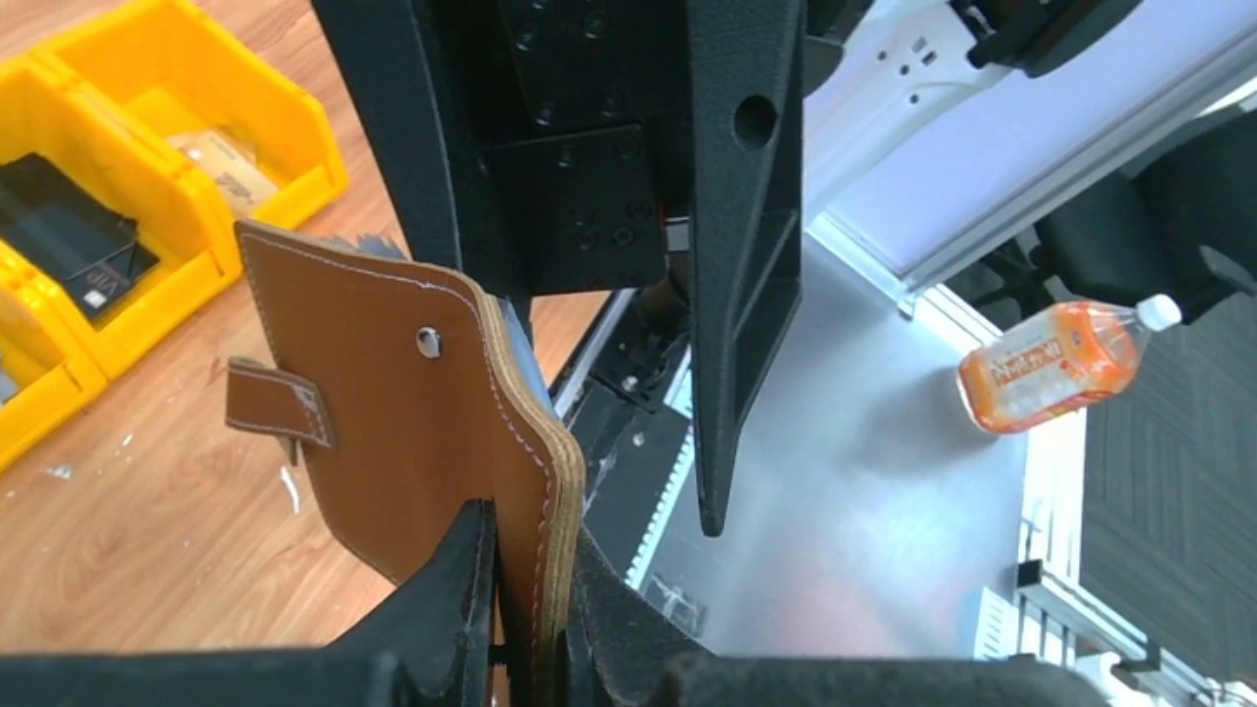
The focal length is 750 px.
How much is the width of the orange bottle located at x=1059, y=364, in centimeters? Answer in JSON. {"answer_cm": 10.3}
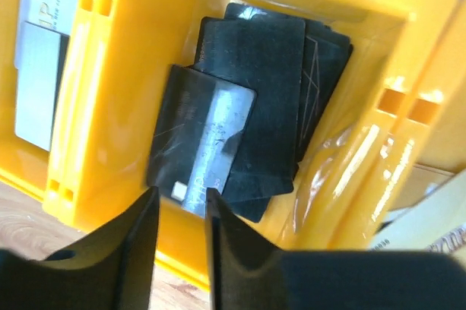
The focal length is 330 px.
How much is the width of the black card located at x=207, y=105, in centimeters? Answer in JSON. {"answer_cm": 5.2}
